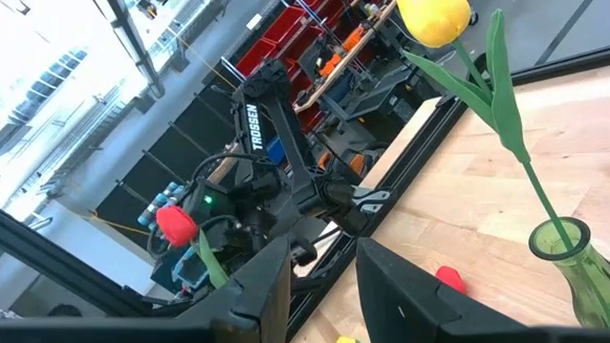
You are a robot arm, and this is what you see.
Operator: Check whether the end effector's approach axis comes within 0.046 m of the yellow tulip at (x=435, y=19). Format: JSON
Robot: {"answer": false}
Operator: For alignment with the green stem at (x=557, y=221), would you move the gripper left or right? Format: JSON
Robot: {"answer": "right"}
Operator: Are your fingers closer to the leaf at (x=505, y=108) or the green vase at (x=596, y=279)? Format: JSON
Robot: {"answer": "leaf"}
Operator: Relative to my fingertips, how far to the side is the tulip stem at (x=456, y=42)? In metres, please. No need to be exact. Format: JSON Count right as positive.
Robot: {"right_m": 0.09}
Operator: With 0.2 m more along my pointing direction, would I still be short of the tulip stem at (x=456, y=42)? Format: JSON
Robot: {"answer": false}
